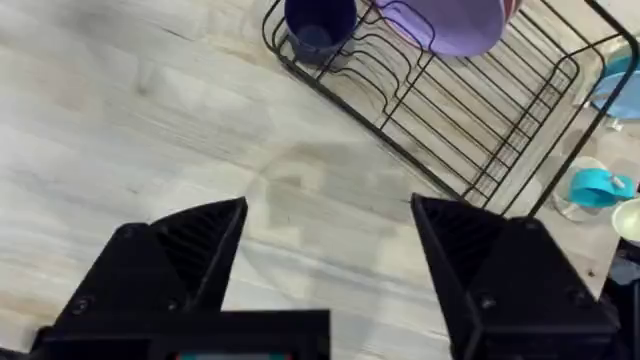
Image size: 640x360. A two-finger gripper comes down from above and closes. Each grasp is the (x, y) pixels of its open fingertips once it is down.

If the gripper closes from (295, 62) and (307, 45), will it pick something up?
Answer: No

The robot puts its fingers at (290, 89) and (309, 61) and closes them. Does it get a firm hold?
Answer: Yes

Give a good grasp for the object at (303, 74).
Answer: [[295, 84], [307, 67]]

